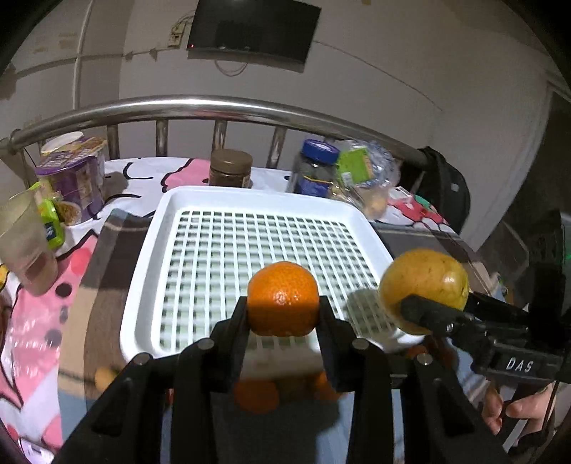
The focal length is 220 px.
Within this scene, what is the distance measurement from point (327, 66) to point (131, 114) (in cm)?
137.8

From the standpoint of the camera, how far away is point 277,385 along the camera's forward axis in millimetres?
151

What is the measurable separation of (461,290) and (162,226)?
29.4cm

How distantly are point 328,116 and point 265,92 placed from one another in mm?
1039

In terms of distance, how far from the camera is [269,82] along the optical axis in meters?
1.164

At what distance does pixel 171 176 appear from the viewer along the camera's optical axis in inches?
14.75

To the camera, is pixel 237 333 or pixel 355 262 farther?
pixel 355 262

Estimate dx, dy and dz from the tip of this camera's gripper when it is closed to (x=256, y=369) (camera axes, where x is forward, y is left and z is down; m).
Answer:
(0.014, 0.019, 0.058)

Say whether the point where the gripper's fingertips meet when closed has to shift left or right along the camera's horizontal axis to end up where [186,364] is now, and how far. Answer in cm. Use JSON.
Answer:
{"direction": "left", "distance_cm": 3.3}

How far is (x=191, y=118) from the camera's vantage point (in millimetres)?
402

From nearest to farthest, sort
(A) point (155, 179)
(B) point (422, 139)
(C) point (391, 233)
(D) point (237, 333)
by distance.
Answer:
(D) point (237, 333) < (A) point (155, 179) < (C) point (391, 233) < (B) point (422, 139)

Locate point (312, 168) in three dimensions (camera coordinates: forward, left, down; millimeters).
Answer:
(326, -46, -121)

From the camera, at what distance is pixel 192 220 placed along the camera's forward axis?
285 millimetres

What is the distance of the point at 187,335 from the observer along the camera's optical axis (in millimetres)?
173

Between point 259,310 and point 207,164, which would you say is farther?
point 207,164

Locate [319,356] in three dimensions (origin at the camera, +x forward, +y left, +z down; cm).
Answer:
(16.3, -3.0, 9.1)

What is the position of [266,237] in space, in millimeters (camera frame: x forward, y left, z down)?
(293, 21, -11)

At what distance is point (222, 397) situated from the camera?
150 millimetres

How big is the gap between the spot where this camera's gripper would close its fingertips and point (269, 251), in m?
0.148

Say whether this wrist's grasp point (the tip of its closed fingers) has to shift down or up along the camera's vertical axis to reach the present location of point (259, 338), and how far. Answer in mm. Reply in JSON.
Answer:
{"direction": "down", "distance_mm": 51}

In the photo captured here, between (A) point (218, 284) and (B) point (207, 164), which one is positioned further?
(B) point (207, 164)

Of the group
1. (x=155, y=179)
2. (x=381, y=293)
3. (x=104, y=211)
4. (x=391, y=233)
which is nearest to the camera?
(x=381, y=293)

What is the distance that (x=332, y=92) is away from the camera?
4.133 ft

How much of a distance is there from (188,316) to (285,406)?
0.400 feet

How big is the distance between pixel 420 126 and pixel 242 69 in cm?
160.7

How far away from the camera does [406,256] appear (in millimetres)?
141

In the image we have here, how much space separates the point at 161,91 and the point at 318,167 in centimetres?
143.2
